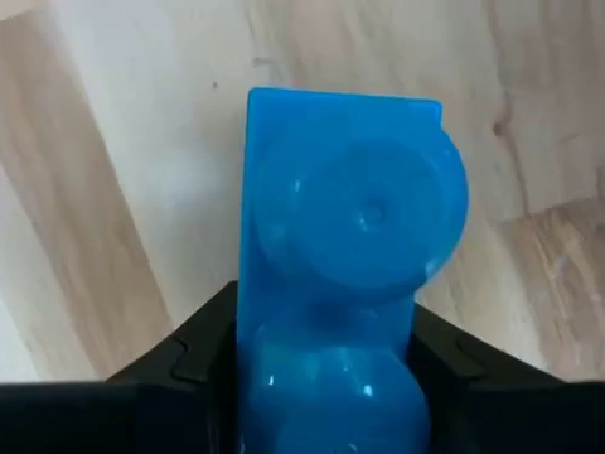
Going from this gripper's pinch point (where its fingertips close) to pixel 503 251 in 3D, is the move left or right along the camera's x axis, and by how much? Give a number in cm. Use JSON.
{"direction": "right", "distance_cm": 5.0}

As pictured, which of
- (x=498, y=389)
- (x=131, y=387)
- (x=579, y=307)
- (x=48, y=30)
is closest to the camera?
(x=131, y=387)

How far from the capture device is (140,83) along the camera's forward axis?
0.310ft

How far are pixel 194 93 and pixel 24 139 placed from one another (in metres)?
0.044

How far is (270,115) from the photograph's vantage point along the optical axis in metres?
0.065

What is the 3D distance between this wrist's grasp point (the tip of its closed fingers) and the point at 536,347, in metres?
0.063

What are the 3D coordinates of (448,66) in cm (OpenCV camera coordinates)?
(3.3, -3.7, 9.7)

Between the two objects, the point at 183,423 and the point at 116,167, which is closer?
the point at 183,423

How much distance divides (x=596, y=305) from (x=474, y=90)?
0.214ft

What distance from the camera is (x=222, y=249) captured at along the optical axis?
10.4 cm

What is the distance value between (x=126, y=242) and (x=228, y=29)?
5.8 centimetres

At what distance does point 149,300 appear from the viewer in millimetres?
106

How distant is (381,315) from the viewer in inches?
2.64

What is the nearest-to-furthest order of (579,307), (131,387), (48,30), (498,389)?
(131,387) → (498,389) → (48,30) → (579,307)

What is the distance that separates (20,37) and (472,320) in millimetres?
133

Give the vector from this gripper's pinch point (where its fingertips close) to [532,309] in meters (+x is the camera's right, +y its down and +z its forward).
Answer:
(0.059, 0.002, 0.001)

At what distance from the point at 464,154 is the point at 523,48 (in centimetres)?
2.6

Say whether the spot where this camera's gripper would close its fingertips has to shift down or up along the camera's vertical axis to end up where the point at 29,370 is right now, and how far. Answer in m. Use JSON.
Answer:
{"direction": "down", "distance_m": 0.021}

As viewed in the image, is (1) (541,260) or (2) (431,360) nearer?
(2) (431,360)

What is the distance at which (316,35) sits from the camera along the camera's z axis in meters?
0.094

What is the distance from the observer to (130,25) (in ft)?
0.301

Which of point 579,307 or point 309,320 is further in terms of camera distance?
point 579,307

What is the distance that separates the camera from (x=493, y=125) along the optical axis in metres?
0.100

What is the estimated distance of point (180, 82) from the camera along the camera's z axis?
9.5 cm

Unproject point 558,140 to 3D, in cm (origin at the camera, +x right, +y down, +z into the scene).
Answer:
(6.1, -2.1, 10.2)

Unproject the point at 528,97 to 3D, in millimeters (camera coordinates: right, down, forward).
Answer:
(53, -30, 100)

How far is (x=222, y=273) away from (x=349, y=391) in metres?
0.055
